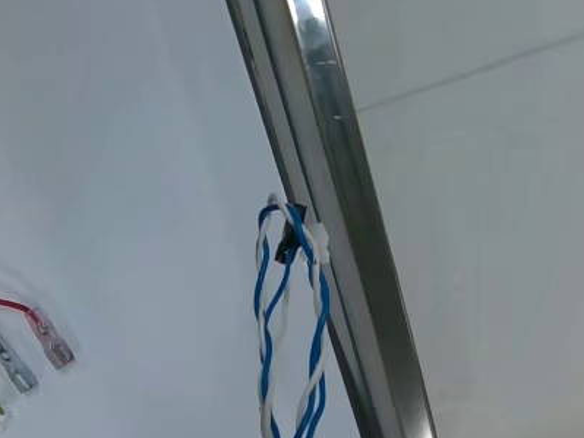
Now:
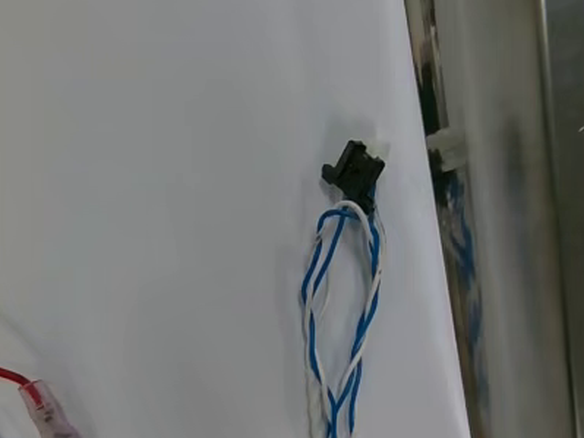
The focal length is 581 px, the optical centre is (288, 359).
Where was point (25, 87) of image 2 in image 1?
[6, 117]
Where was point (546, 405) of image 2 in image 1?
[354, 277]
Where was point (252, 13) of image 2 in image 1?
[143, 57]
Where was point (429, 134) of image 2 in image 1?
[265, 119]
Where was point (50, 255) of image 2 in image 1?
[34, 223]
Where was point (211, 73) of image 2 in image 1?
[123, 96]
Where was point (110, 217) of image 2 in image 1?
[70, 194]
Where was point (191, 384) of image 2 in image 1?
[136, 299]
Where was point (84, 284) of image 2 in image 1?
[58, 240]
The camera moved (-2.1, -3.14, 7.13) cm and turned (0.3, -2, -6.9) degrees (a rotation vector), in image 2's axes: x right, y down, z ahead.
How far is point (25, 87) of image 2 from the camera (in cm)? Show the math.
Same point in image 1: (6, 117)
Lens distortion: small
With the camera's turn undone = (6, 117) rotated by (-0.3, 2, 6.9) degrees = (61, 94)
Disparity in x = 61 − 25 = 36 px
Pixels from centre = 61 − 288 = -227 px
Depth = (focal length × move right − pixels from centre × move ahead) ÷ disparity = (581 × (-2.1) − (-227) × 7.13) ÷ 36 = (-1220.1 − (-1618.51)) ÷ 36 = 398.41 ÷ 36 = 11.1 cm
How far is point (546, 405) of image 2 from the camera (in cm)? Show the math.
Same point in image 1: (354, 277)
Lens distortion: small
With the camera's turn undone = (354, 277) rotated by (-0.3, 2, 6.9) degrees = (384, 289)
Disparity in x = 384 − 546 = -162 px
Pixels from centre = 384 − 288 = 96 px
Depth = (focal length × move right − pixels from centre × move ahead) ÷ disparity = (581 × (-2.1) − 96 × 7.13) ÷ (-162) = (-1220.1 − 684.48) ÷ (-162) = -1904.58 ÷ (-162) = 11.8 cm
